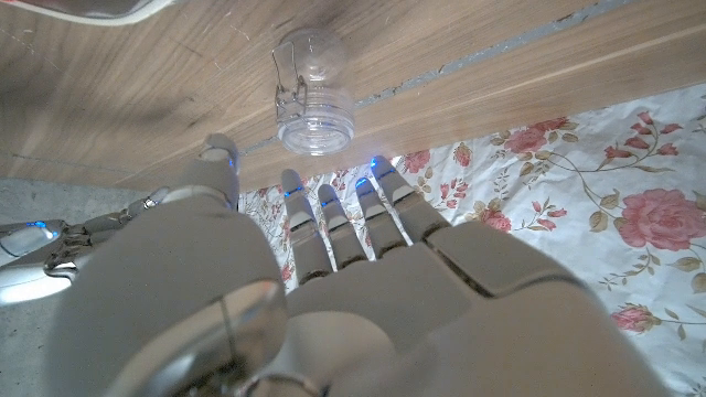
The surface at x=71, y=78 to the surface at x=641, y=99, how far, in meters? about 0.759 meters
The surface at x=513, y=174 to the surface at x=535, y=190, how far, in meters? about 0.042 meters
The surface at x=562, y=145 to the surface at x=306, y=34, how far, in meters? about 0.444 meters
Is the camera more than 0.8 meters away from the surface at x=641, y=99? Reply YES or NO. NO
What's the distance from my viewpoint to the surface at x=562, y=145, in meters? about 0.415 meters
